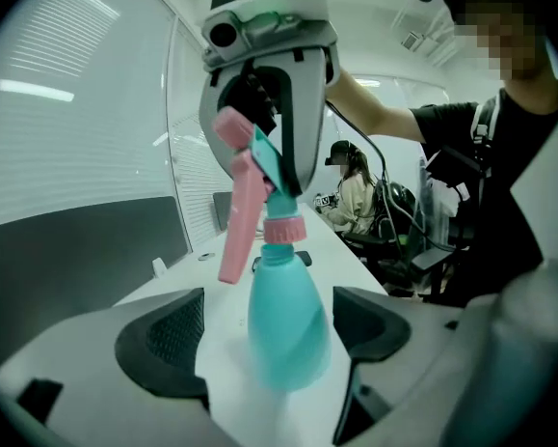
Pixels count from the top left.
What's the z-distance of the pink collar near (x=282, y=230) from the camera? Answer: The pink collar near (x=282, y=230) sits about 8.3 centimeters away.
What is the direct line distance between the pink collar near (x=282, y=230) and point (x=182, y=97)? Answer: Best guess: 102.5 centimeters.
At what distance from the camera does point (x=354, y=142) appear? Answer: That's 147.9 centimeters.
Report the depth value at the trigger near (x=237, y=226). Answer: Around 6.0 centimeters.
Depth estimate for point (x=136, y=230), please. Answer: Roughly 32.0 centimeters from the viewpoint.
